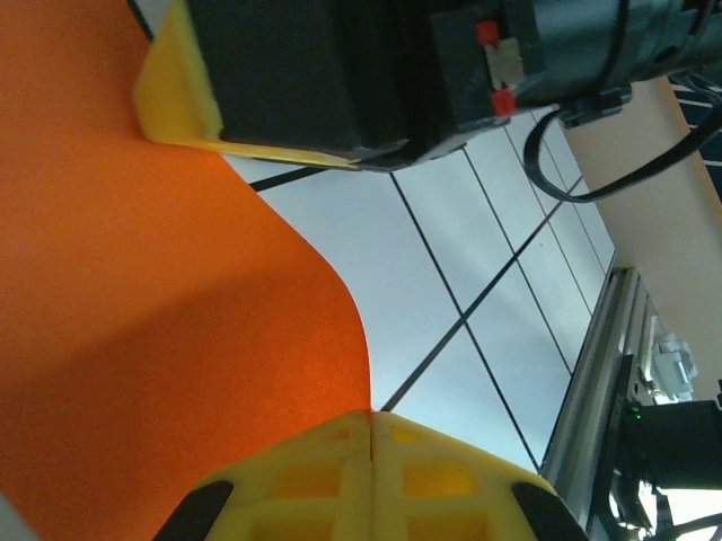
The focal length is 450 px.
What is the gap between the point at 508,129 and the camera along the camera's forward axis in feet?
1.285

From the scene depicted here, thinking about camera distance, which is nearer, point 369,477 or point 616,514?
point 369,477

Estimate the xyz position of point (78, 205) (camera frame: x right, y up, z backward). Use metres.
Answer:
(-0.075, 0.018, -0.118)

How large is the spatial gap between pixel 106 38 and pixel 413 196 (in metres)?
0.154

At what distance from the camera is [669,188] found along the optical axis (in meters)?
0.541

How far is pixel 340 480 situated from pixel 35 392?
78mm

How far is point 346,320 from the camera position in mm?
176

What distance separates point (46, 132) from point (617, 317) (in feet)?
1.645

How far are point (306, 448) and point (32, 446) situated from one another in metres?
0.067

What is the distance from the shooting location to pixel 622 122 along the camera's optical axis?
0.538 m

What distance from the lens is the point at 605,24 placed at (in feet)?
0.357

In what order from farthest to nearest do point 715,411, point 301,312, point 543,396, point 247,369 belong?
point 715,411
point 543,396
point 301,312
point 247,369

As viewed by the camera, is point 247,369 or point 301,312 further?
point 301,312

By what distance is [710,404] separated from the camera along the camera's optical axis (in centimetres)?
32.5

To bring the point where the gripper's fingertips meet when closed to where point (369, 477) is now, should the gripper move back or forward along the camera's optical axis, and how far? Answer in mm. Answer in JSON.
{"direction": "back", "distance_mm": 28}

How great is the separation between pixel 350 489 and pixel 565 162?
517 millimetres

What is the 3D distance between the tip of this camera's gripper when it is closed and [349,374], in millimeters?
74

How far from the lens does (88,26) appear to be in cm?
13.6

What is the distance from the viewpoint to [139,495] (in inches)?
4.30

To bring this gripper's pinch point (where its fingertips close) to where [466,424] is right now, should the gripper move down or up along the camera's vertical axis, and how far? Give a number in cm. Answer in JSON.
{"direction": "down", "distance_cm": 3.9}

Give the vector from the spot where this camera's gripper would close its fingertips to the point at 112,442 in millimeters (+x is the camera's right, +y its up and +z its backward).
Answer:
(-62, -7, -14)

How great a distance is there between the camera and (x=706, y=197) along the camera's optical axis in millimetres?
525

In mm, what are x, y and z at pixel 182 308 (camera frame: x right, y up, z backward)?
(-52, -10, -130)

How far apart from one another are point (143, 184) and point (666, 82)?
58.5cm

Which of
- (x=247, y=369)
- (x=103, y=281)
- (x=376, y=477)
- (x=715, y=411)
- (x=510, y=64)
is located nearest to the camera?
(x=376, y=477)

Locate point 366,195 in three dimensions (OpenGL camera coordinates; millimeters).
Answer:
(3, 37, -212)

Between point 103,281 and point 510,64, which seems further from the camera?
point 103,281
